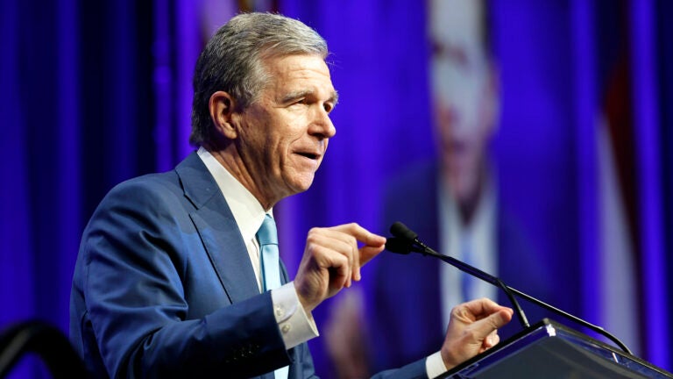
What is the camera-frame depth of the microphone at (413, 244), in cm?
385.6
